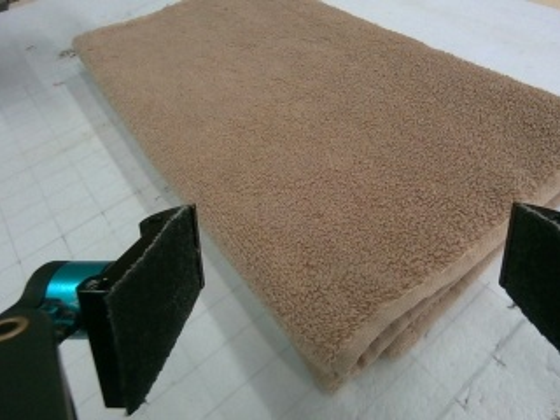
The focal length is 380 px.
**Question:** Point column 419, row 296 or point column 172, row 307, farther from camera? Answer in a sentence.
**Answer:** Checking point column 419, row 296 against point column 172, row 307, the farther from the camera turns out to be point column 419, row 296.

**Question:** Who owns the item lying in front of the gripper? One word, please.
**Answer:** Unknown

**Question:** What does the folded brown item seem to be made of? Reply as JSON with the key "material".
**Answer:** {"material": "terry cloth fabric"}

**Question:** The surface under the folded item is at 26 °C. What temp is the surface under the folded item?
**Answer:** 26 °C

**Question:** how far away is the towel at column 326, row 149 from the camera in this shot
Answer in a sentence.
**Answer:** From the look of it, the towel at column 326, row 149 is 7.9 in from the camera.

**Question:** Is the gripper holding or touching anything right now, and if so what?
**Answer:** The gripper is open and doesn't appear to be holding anything.

